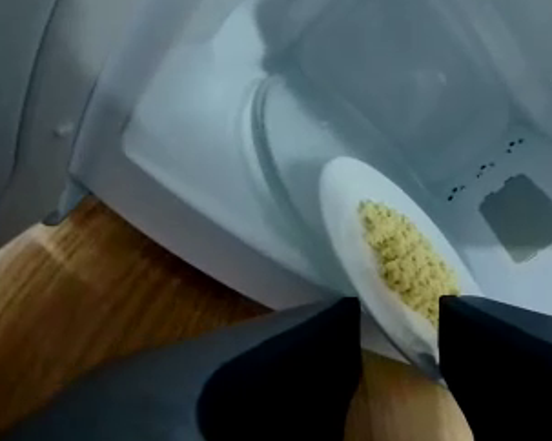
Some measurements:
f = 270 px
In the actual world, pixel (168, 201) is how far from pixel (396, 62)?
27.6cm
how far pixel (323, 42) from pixel (327, 13)
3.2cm
does pixel (266, 235) sit further than 20cm away from the lens
no
